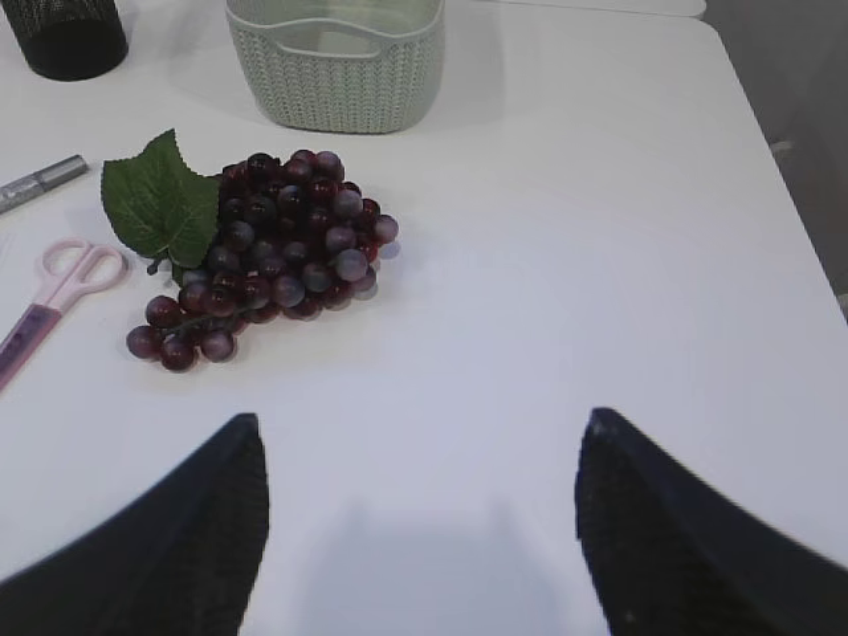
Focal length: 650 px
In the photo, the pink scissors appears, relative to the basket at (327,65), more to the left.
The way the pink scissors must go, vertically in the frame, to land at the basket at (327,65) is up.
